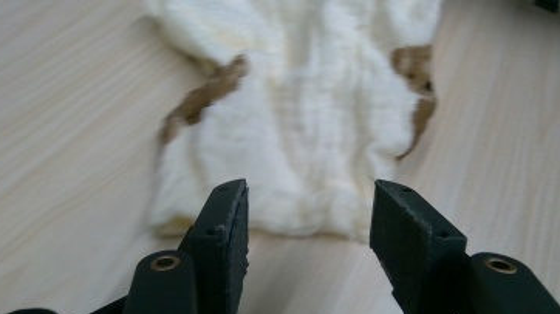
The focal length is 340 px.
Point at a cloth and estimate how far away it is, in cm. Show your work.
Pixel: (302, 126)
Opposite edges: (163, 121), (427, 121)
Apparent span = 427 - 163 = 264 px
True span: about 15.5 cm
Depth = focal length * true span / apparent span = 340 * 15.5 / 264 = 20.0 cm
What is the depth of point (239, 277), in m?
0.086
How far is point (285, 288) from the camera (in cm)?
14.5
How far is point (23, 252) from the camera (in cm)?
13.6
